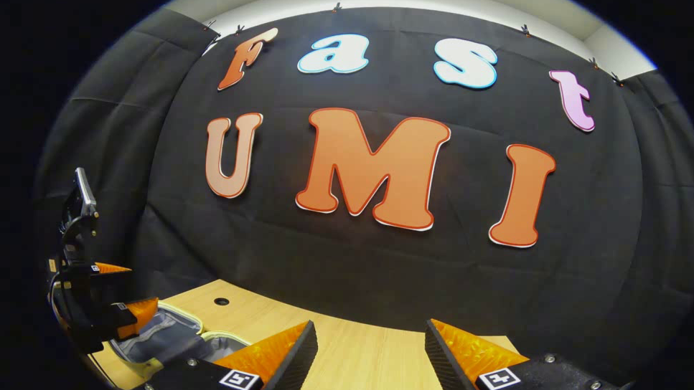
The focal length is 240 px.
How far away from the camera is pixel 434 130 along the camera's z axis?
52.4 cm

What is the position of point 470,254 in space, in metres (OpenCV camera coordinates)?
(0.307, 0.155, 0.513)

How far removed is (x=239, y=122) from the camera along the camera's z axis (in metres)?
0.652

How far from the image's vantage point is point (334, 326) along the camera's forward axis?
58.2 centimetres

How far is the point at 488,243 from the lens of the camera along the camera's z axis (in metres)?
0.500

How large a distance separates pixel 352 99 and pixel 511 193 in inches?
18.89

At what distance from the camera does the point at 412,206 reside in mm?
543

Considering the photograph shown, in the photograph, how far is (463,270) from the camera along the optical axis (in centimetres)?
51.9

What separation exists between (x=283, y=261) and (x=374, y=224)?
293 mm

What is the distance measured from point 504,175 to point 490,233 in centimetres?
16.8

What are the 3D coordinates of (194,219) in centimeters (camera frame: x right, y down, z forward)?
(-53.8, 6.7, 70.9)

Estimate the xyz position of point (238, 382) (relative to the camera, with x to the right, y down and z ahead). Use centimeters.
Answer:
(-4.2, 7.3, 5.2)

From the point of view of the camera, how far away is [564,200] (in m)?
0.434

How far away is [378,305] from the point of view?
0.580 metres

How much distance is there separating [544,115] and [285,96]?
0.722 meters

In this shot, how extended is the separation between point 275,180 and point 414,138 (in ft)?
1.254

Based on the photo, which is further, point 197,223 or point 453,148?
point 197,223

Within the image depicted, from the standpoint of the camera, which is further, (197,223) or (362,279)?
(197,223)

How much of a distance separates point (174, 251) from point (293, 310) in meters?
0.512

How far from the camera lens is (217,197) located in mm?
687
